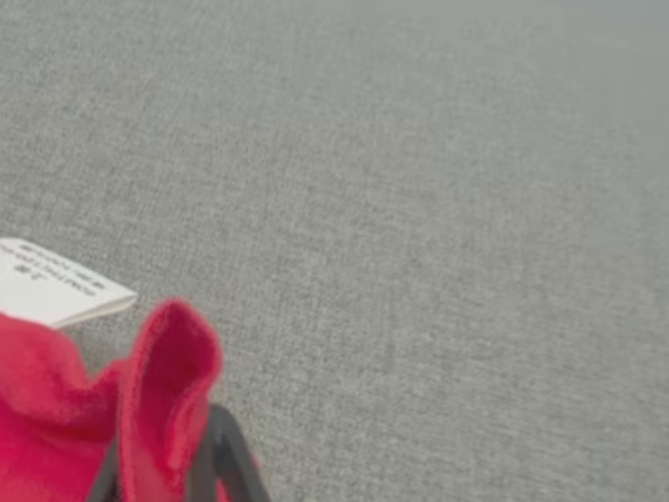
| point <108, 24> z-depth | 26 cm. |
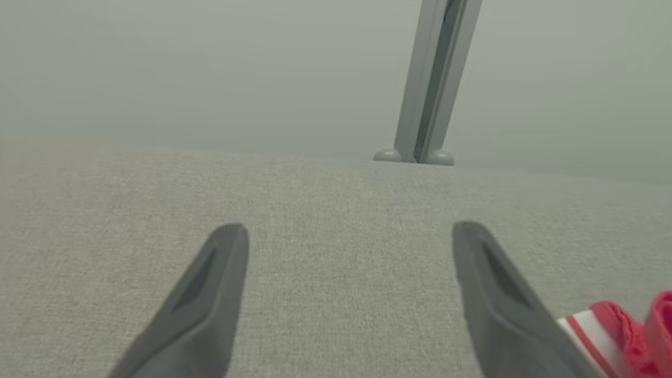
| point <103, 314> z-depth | 25 cm. |
